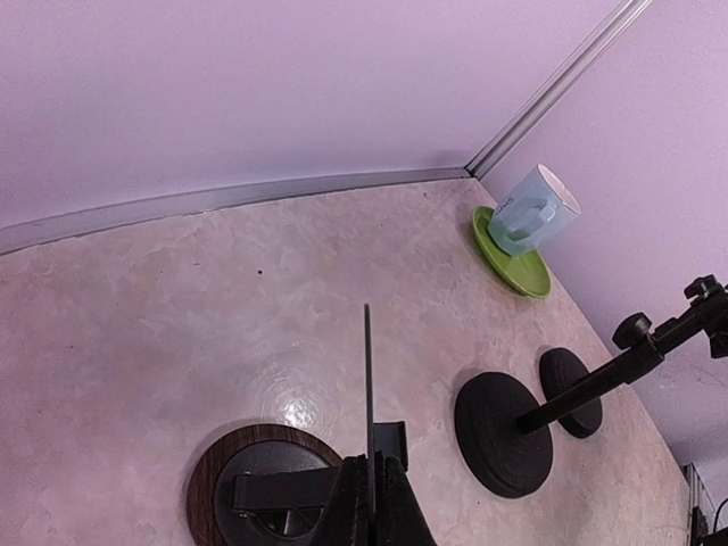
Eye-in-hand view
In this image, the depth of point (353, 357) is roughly 10.7 inches.
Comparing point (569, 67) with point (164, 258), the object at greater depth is point (569, 67).
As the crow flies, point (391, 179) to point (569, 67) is 15.1 inches.
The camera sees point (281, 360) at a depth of 9.4 inches.
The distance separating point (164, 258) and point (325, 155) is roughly 8.2 inches.
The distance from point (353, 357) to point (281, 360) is 2.1 inches.
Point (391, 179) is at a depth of 18.9 inches.
